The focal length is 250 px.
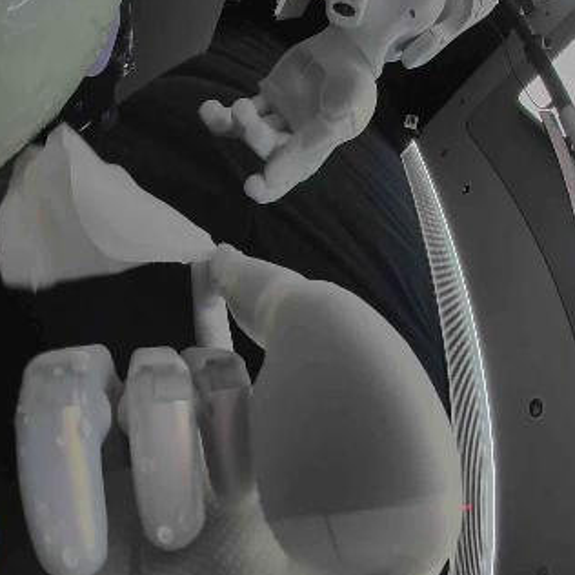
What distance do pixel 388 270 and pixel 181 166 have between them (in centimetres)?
104.9

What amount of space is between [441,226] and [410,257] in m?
0.50

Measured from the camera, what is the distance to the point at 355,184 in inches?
56.03

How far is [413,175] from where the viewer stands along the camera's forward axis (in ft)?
7.25

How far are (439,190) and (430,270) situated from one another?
0.66 m

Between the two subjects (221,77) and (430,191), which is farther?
(430,191)

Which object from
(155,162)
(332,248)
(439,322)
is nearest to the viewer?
(155,162)

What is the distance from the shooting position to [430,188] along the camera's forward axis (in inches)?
77.14

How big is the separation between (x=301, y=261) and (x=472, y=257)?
1.29m

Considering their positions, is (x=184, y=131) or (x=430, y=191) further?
(x=430, y=191)

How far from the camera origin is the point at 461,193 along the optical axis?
163.4 cm

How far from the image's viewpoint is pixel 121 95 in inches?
11.78

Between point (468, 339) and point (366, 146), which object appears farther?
point (366, 146)

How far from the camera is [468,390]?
1.09 m

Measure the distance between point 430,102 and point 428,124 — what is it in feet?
0.63

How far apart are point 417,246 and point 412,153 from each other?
4.000 feet

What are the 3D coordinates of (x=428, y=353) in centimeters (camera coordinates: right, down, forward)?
(77.6, 26.8, 120.2)

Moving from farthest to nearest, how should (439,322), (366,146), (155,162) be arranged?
(366,146) → (439,322) → (155,162)

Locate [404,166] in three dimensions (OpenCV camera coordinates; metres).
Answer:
(1.262, -1.057, 2.403)

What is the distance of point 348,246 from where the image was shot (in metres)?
1.10

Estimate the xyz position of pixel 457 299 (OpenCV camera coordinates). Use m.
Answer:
(1.093, 0.031, 1.376)

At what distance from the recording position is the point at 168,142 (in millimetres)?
754

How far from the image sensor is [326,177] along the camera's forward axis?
124.6cm
